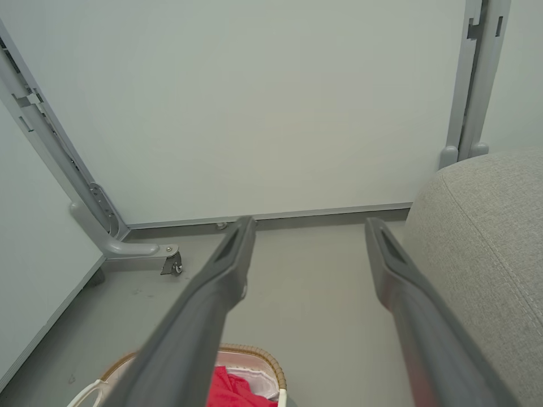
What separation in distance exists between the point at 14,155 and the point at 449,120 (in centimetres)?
94.0

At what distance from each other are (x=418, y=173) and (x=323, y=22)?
41.4cm

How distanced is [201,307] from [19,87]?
83.0 centimetres

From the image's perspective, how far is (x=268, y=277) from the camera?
719 millimetres

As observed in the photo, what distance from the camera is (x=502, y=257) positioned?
243 millimetres

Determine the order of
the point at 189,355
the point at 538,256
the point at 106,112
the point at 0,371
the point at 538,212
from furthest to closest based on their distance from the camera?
the point at 106,112, the point at 0,371, the point at 538,212, the point at 538,256, the point at 189,355

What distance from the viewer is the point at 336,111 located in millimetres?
616

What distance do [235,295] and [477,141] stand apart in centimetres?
73.0

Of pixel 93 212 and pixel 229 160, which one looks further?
pixel 93 212

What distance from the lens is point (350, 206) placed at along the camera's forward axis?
2.476ft

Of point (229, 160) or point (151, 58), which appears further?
point (229, 160)

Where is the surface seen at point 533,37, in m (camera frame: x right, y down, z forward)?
(0.510, -0.327, 0.469)

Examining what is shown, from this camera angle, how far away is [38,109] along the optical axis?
0.698 meters

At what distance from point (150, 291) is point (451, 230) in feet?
2.420

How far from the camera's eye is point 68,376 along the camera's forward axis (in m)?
0.616

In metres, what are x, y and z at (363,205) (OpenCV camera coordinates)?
(0.257, 0.006, 0.748)

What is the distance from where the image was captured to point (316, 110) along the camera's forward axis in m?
0.624

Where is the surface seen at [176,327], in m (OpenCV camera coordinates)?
(-0.022, 0.029, 0.068)

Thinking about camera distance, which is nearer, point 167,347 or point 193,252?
point 167,347

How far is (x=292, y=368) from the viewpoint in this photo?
1.711ft

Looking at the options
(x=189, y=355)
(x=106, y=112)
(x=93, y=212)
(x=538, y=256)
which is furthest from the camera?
(x=93, y=212)

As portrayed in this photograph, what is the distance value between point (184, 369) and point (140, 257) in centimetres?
81.1

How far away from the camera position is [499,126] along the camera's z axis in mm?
573
